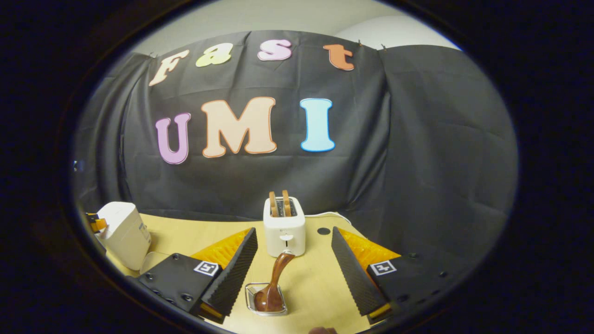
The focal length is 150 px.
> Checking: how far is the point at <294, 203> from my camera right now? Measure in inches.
The depth is 21.3 in.
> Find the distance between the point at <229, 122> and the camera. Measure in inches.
Around 26.3 in.
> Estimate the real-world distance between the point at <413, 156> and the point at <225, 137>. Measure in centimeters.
It's about 98.5 cm.
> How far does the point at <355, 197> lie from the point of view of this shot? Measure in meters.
About 0.834 m from the camera.
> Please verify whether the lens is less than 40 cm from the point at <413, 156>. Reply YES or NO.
NO.
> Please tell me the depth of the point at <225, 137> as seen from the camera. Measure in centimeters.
Estimated at 67.8 cm.
